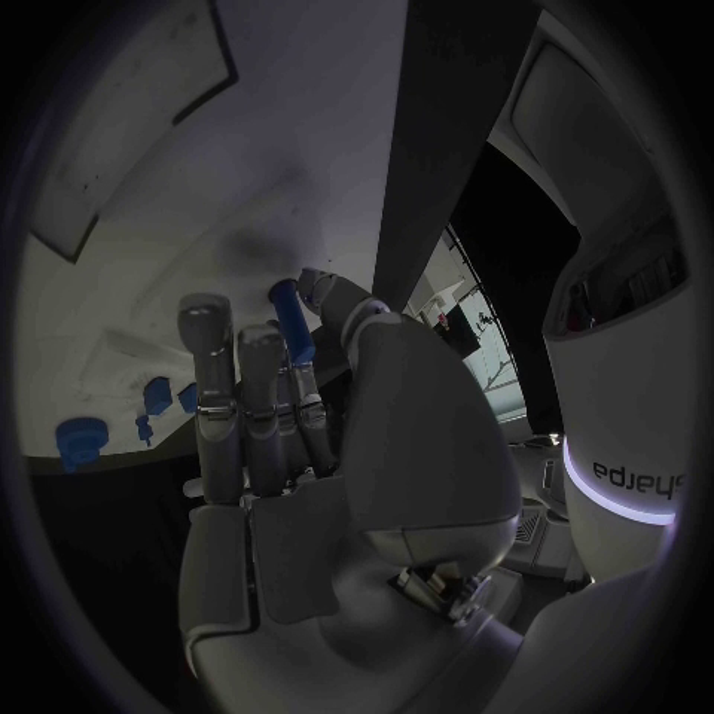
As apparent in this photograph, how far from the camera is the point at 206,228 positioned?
0.209 feet

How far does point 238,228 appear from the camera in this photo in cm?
7.5

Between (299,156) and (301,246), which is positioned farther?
(301,246)

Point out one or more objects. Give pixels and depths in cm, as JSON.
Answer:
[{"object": "small blue peg", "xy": [286, 316], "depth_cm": 11.9}]

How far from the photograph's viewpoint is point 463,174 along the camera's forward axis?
5.15 inches

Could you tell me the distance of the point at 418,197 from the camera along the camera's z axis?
0.13 meters

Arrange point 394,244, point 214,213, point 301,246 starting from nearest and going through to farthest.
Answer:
1. point 214,213
2. point 301,246
3. point 394,244

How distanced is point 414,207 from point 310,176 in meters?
0.10

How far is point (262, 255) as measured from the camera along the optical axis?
0.10 metres

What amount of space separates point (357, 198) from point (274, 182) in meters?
0.05

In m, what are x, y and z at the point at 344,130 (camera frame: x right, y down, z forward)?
(-0.003, -0.077, 0.066)

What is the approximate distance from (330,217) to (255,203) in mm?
48

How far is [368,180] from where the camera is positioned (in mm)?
97

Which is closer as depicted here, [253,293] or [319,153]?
[319,153]

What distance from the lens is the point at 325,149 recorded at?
0.227 feet

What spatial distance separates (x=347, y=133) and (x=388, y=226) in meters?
0.09

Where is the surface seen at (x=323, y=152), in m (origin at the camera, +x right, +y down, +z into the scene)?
(-0.012, -0.071, 0.070)

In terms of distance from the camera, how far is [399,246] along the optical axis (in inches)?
7.30
